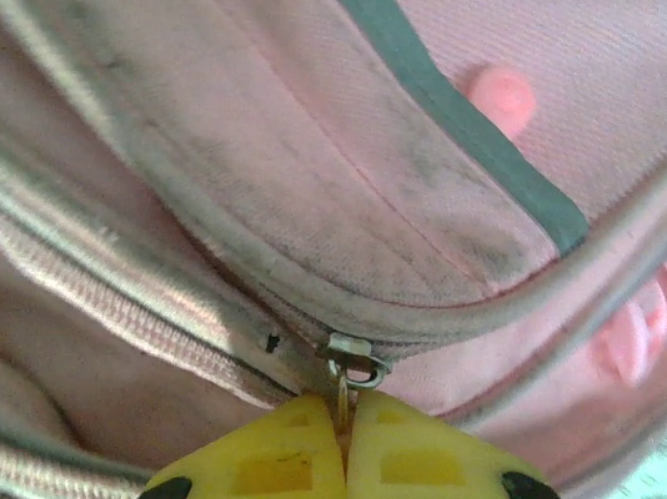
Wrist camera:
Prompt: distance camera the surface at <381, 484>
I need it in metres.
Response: 0.063 metres or so.

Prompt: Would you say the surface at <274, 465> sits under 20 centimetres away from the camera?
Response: Yes

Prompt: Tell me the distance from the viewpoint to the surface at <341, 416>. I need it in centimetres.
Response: About 8.2 centimetres from the camera.

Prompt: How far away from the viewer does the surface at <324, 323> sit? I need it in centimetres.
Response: Looks like 9.5 centimetres.

